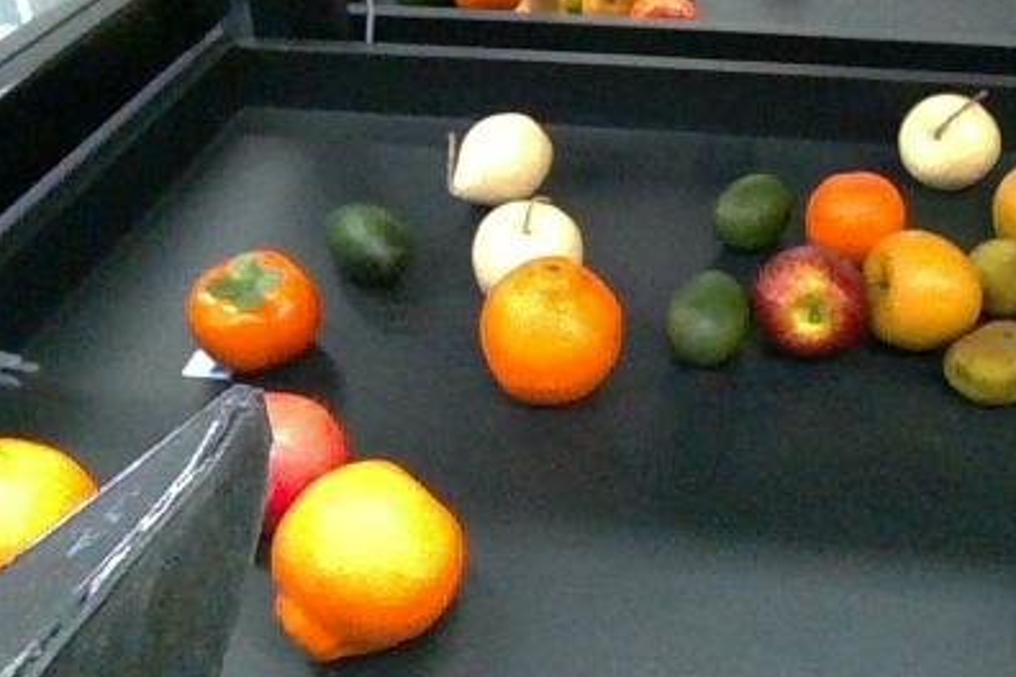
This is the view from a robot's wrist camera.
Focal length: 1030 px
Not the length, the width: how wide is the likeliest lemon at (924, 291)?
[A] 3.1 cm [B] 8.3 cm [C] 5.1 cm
B
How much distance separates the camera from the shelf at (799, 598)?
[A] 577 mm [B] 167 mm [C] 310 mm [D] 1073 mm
A
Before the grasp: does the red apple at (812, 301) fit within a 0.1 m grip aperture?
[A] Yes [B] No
A
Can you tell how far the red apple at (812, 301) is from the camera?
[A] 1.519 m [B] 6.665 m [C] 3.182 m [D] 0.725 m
D
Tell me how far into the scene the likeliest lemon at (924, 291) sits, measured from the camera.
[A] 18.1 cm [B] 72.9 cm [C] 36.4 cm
B
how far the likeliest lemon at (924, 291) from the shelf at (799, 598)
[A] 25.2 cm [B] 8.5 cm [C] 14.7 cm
A
